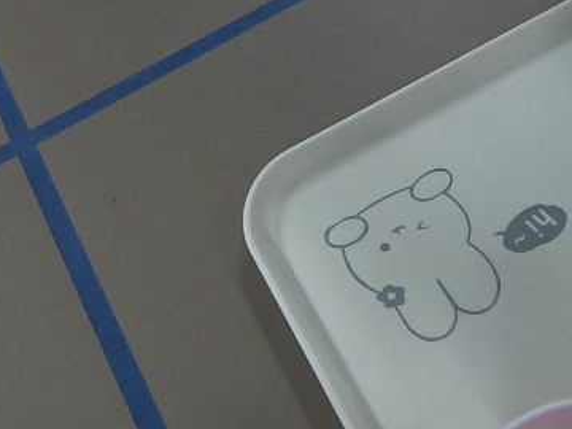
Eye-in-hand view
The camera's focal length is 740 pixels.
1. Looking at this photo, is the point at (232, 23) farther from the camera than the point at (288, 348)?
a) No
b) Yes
b
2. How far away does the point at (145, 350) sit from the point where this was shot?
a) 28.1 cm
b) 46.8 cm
a
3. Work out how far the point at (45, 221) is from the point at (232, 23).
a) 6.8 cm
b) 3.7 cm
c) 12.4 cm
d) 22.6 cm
c
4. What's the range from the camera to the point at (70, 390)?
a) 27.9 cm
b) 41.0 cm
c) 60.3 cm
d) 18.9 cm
a
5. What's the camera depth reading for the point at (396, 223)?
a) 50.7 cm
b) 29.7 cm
b
